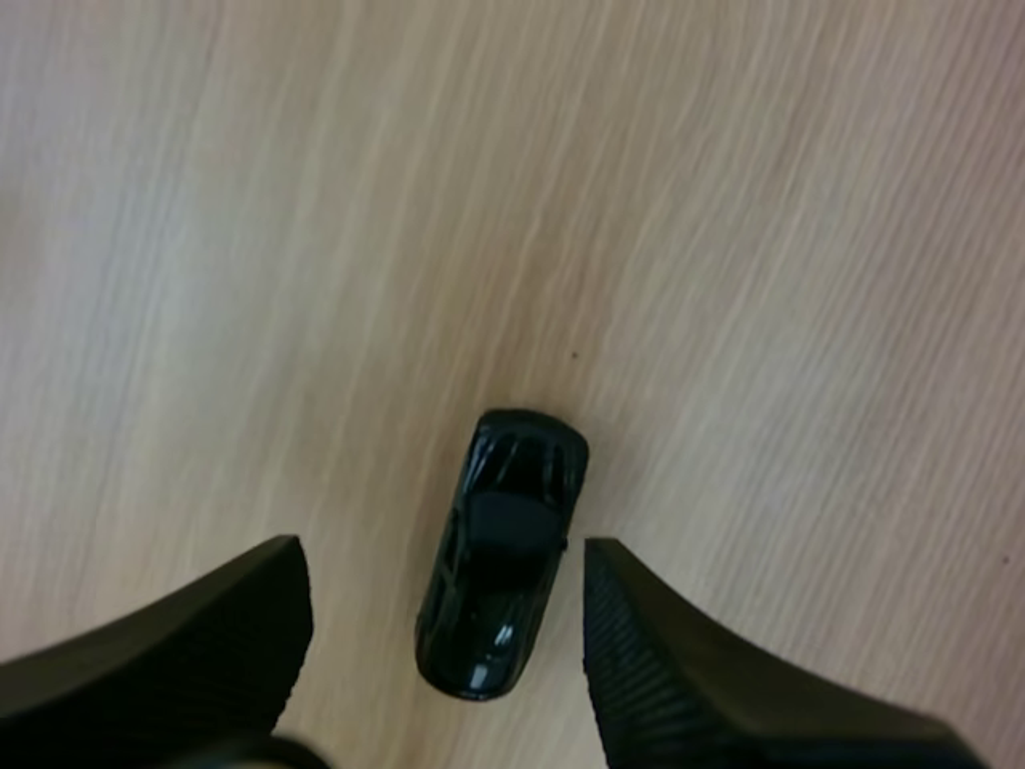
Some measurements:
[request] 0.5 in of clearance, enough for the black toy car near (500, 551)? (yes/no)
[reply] no
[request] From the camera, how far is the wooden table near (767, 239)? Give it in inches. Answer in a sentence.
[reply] Seen from the camera, the wooden table near (767, 239) lies at a depth of 5.7 in.
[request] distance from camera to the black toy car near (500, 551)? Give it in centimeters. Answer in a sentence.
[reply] The estimated depth of the black toy car near (500, 551) from the camera is 13.6 cm.
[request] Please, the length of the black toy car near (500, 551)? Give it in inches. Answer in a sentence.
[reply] In the real world, the longest dimension of the black toy car near (500, 551) is about 2.7 in.
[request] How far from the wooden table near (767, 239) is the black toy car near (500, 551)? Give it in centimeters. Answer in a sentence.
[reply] The distance separating the black toy car near (500, 551) and the wooden table near (767, 239) is roughly 9.4 cm.
